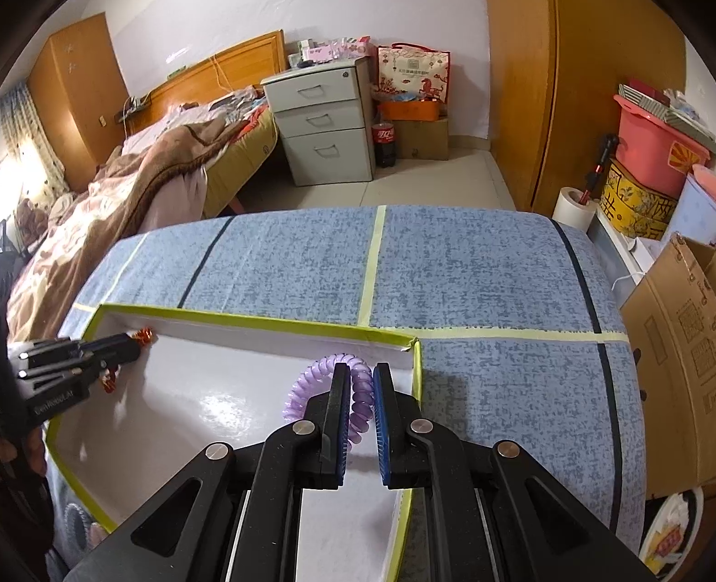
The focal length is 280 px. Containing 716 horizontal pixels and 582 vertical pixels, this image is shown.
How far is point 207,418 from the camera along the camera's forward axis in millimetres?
136

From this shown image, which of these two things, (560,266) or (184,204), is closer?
(560,266)

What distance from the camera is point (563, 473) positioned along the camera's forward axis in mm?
89

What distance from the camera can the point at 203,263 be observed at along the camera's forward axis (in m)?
0.227

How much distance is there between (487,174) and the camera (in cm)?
119.1

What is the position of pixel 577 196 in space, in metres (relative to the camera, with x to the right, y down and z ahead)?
(0.690, -0.307, 0.649)

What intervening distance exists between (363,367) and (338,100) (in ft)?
3.714

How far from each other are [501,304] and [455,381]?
59mm

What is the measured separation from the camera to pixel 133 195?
1.729 ft

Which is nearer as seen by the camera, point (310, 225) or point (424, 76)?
point (310, 225)

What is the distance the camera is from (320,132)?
41.92 inches

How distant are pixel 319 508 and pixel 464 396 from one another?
0.091 meters

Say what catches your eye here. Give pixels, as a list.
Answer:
- purple spiral hair tie (360, 398)

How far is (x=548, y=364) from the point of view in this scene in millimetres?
128

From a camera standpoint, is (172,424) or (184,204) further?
(184,204)

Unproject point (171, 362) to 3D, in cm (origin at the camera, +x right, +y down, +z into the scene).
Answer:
(-13.4, 5.0, 16.4)

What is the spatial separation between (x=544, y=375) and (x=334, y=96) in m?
1.154

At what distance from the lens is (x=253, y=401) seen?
14.1 cm
